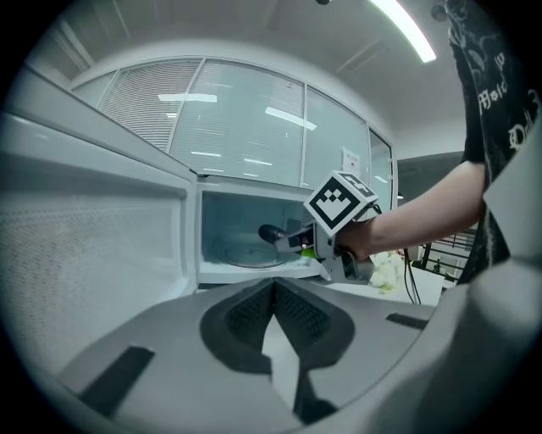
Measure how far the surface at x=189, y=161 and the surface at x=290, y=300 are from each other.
103.5 centimetres
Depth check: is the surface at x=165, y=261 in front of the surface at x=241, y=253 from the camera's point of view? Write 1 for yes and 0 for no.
1
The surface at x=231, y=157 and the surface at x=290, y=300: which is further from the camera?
the surface at x=231, y=157
